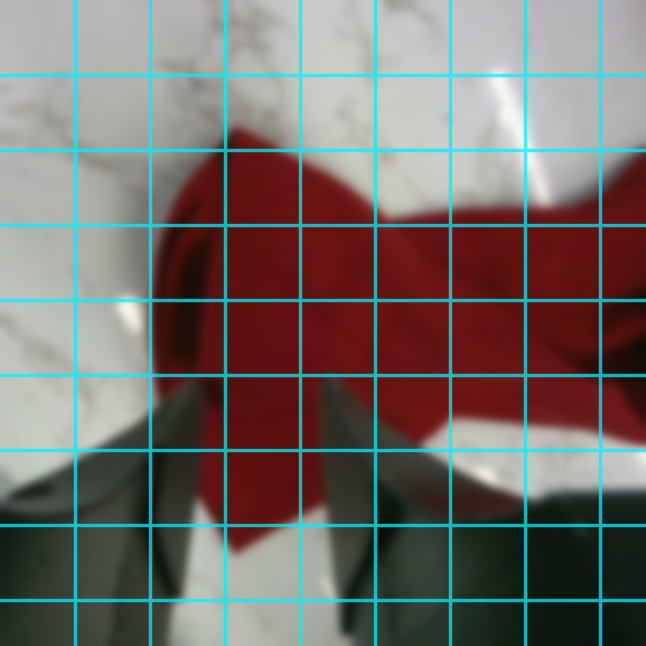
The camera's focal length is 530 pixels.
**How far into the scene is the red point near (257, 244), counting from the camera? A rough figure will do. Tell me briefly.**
Depth: 248 mm.

